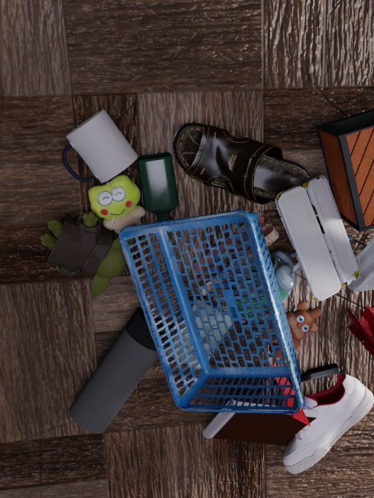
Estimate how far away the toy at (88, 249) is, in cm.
112.7
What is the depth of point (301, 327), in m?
1.214
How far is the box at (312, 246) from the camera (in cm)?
114.7
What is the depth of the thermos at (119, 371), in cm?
120.7
